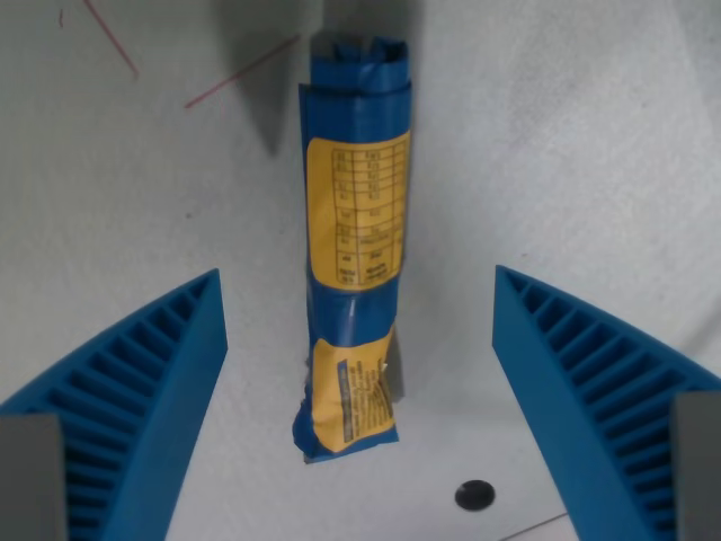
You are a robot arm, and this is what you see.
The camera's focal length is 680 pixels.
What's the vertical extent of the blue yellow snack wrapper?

about 3.7 cm

